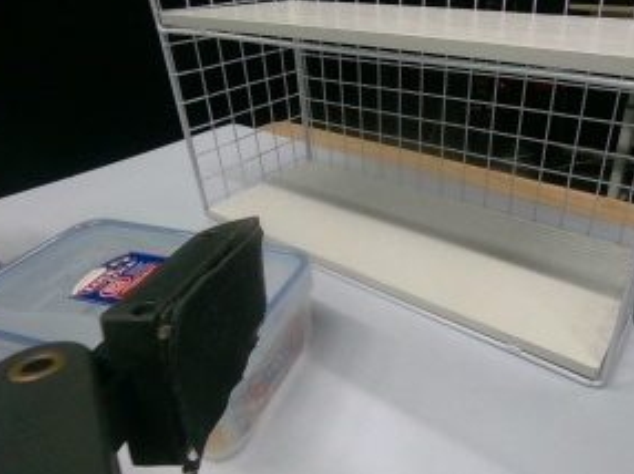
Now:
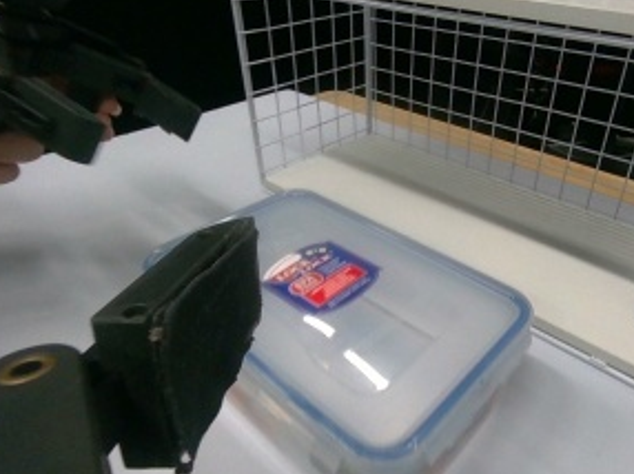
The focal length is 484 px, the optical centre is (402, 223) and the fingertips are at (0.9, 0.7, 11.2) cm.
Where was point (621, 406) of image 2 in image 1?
[525, 383]
